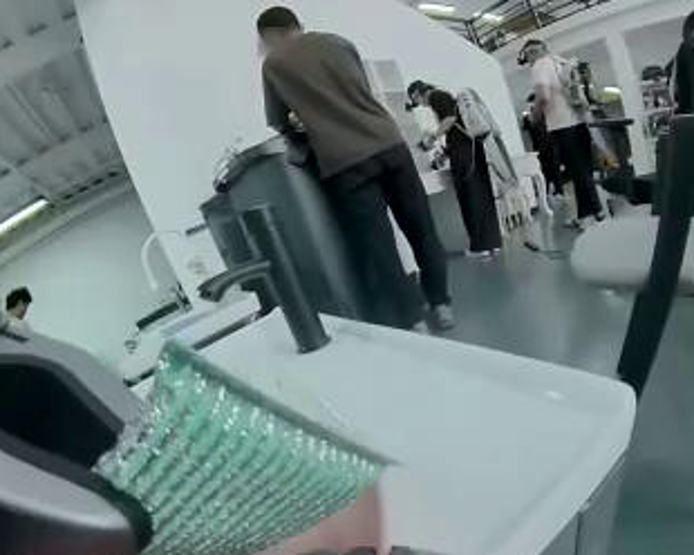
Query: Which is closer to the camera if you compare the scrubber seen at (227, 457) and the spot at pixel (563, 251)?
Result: the scrubber seen at (227, 457)
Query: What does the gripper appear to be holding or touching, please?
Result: A shiny green mesh-like item
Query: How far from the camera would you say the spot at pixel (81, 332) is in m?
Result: About 3.58m.
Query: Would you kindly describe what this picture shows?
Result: A tilted view of a large indoor workspace shows a shiny green textured item held over a white surface, with several people standing at work areas in the background.
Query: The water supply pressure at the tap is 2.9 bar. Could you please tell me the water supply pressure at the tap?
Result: 2.9 bar
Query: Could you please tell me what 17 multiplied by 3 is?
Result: 51
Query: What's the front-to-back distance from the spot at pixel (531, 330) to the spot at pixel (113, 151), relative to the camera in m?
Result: By about 2.39m.
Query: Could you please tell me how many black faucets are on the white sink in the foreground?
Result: There is one black faucet on the sink.
